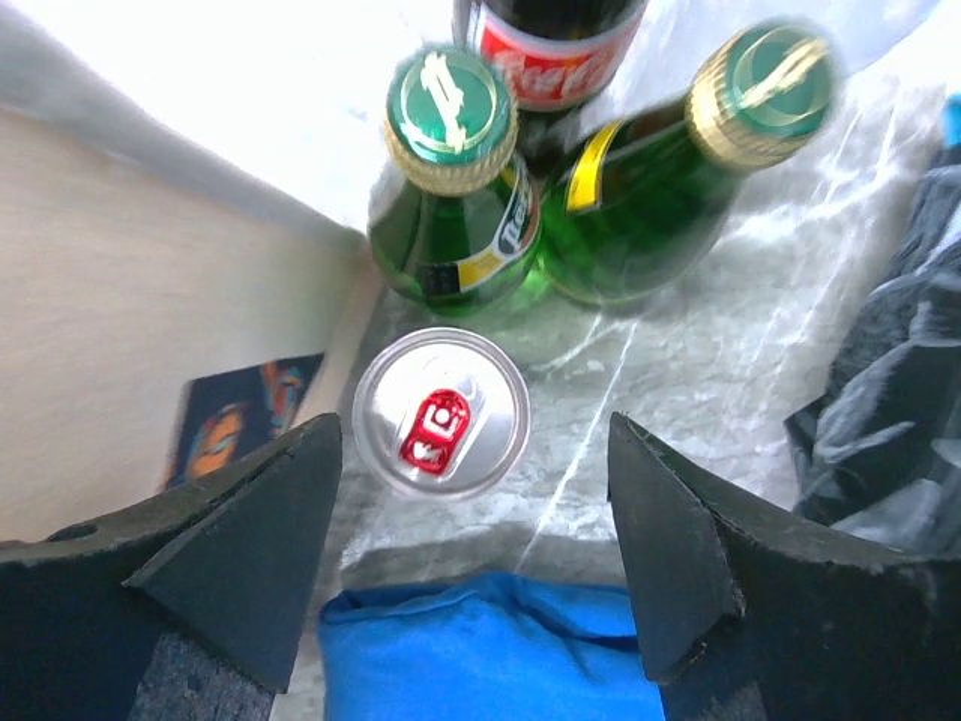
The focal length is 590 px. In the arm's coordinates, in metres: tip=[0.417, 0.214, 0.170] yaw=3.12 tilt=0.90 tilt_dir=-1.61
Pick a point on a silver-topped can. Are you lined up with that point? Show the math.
Silver-topped can: at (440, 413)
Spot straight below the gripper: (471, 422)
Error right in the picture ≈ -0.009 m
Error up in the picture ≈ 0.003 m
Picture right, in the arm's axes = (cos(yaw), sin(yaw)) = (cos(3.12), sin(3.12)) = (-1.000, 0.022)
Picture up, in the arm's axes = (-sin(yaw), cos(yaw)) = (-0.022, -1.000)
Move = error right × picture right + error up × picture up = -0.009 × (-1.000, 0.022) + 0.003 × (-0.022, -1.000) = (0.009, -0.003) m
Target = tip + move = (0.417, 0.214) + (0.009, -0.003) = (0.426, 0.211) m
Distance to move = √(0.009² + (-0.003)²) = 0.009 m
Lined up (within 0.02 m)? 0.009 < 0.02, so yes
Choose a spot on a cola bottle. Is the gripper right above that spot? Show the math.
Cola bottle: at (548, 45)
Spot straight below the gripper: (471, 422)
Error right in the picture ≈ 0.021 m
Error up in the picture ≈ 0.104 m
Picture right, in the arm's axes = (cos(yaw), sin(yaw)) = (cos(3.12), sin(3.12)) = (-1.000, 0.022)
Picture up, in the arm's axes = (-sin(yaw), cos(yaw)) = (-0.022, -1.000)
Move = error right × picture right + error up × picture up = 0.021 × (-1.000, 0.022) + 0.104 × (-0.022, -1.000) = (-0.023, -0.104) m
Target = tip + move = (0.417, 0.214) + (-0.023, -0.104) = (0.394, 0.110) m
Distance to move = √((-0.023)² + (-0.104)²) = 0.107 m
Lined up (within 0.02 m)? 0.107 ≥ 0.02, so no
